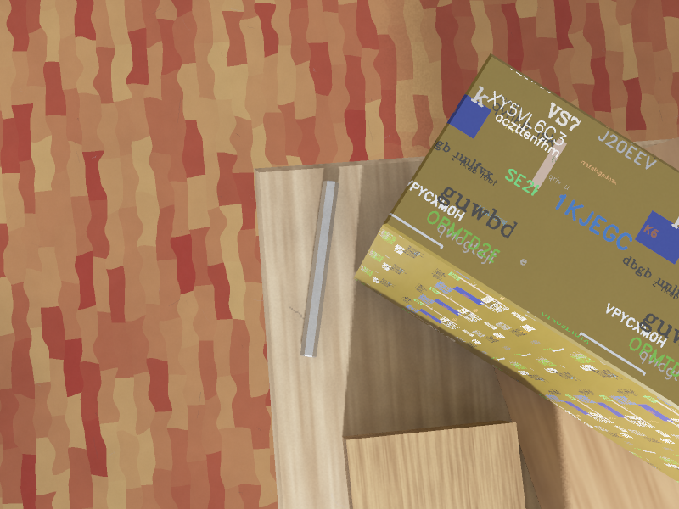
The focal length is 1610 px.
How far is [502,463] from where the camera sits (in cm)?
58.1

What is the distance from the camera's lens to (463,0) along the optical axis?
4.770ft

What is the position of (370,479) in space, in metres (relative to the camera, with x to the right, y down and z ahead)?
(0.011, 0.081, 0.579)

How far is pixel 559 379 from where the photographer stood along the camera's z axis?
528 mm

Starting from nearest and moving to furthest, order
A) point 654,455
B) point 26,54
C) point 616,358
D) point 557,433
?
point 616,358 → point 654,455 → point 557,433 → point 26,54

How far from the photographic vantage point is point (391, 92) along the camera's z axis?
144.5 centimetres

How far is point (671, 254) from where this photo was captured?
1.398 ft

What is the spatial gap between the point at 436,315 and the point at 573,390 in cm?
6.0

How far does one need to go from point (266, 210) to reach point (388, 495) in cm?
12.5

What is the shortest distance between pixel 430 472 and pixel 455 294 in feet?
0.402

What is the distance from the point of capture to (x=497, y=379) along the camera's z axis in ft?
2.061

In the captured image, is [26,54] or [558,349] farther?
[26,54]

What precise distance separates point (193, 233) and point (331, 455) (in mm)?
820

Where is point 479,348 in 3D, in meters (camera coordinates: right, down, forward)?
(0.051, 0.034, 0.591)

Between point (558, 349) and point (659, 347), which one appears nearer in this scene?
point (659, 347)

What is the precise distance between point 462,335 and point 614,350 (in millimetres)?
161

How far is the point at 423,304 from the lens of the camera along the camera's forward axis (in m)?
0.562

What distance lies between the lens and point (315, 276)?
2.047 feet

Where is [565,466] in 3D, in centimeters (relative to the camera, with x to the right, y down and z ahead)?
(8.8, 8.2, 62.5)

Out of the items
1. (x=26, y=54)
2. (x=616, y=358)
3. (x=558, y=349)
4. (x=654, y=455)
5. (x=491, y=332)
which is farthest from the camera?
(x=26, y=54)

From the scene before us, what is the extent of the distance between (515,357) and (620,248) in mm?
126

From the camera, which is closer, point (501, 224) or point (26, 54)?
point (501, 224)

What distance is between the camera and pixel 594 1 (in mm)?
1457
